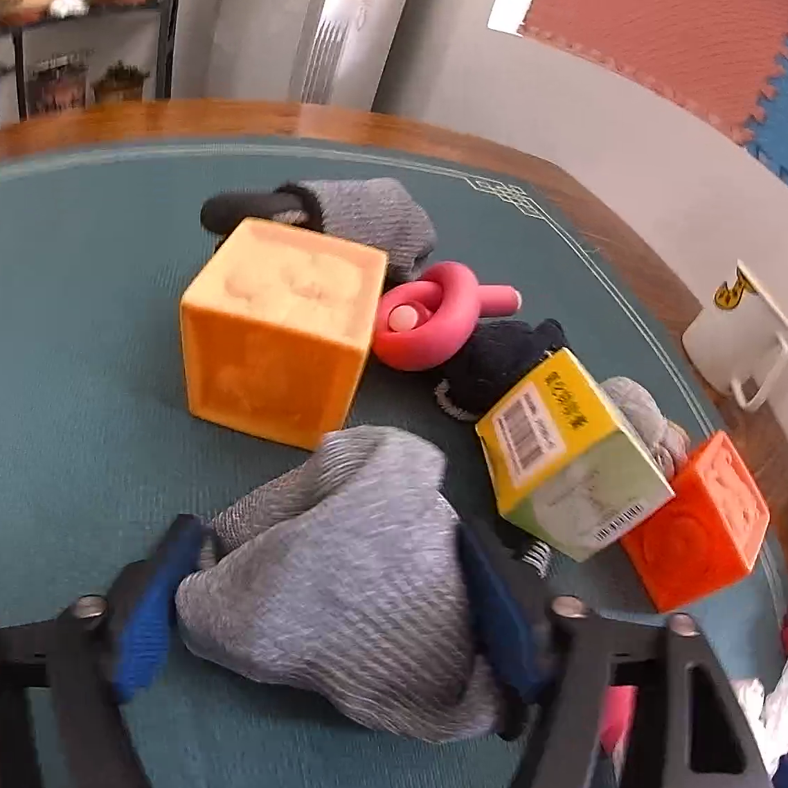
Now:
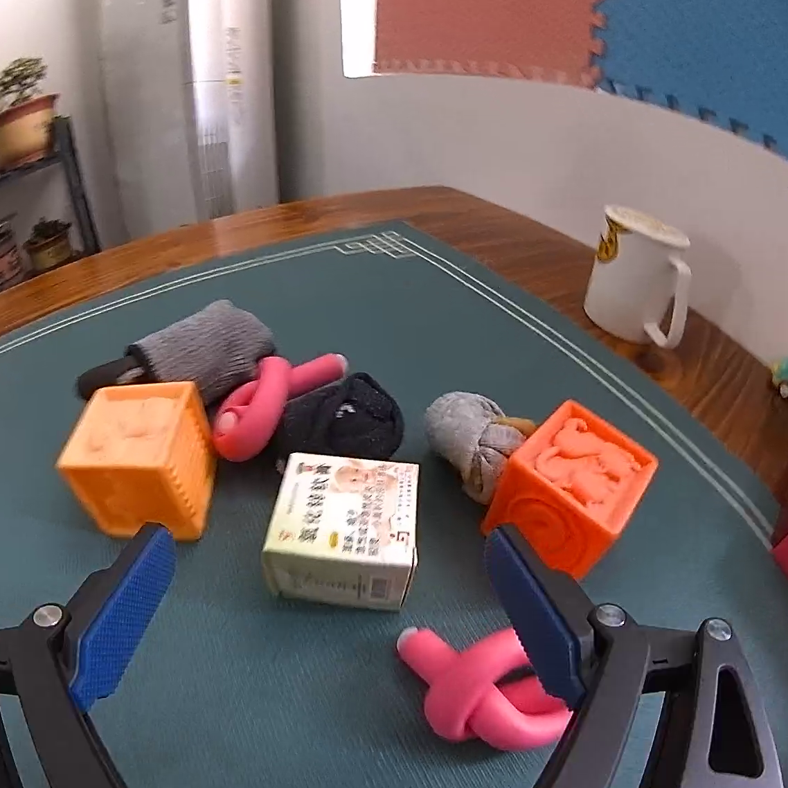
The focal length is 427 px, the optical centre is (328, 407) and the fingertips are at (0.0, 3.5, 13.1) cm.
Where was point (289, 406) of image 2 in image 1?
[478, 326]
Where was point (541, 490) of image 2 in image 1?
[704, 507]
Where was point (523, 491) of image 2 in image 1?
[685, 504]
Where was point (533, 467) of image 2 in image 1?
[706, 482]
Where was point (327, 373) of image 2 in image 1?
[506, 305]
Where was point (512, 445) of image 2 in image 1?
[680, 454]
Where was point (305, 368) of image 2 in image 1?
[487, 290]
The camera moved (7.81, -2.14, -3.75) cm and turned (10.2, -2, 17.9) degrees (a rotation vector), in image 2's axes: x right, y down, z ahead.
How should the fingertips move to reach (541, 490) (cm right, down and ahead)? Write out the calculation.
Match in image 1: (704, 507)
Lens distortion: too large to triangulate
Depth by eye ≈ 14.0 cm
Right of the camera ≈ 7.8 cm
Down from the camera ≈ 3.0 cm
From the fingertips = (right, down, depth) - fingertips = (7.8, 3.0, 14.0) - (0.0, 3.5, 13.1) = (7.8, -0.5, 0.9) cm
Between the fingers? no
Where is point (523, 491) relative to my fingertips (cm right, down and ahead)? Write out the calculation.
Match in image 1: (685, 504)
Lens distortion: too large to triangulate
Depth by eye ≈ 14.8 cm
Right of the camera ≈ 7.4 cm
Down from the camera ≈ 3.2 cm
From the fingertips = (right, down, depth) - fingertips = (7.4, 3.2, 14.8) - (0.0, 3.5, 13.1) = (7.4, -0.3, 1.7) cm
Between the fingers? no
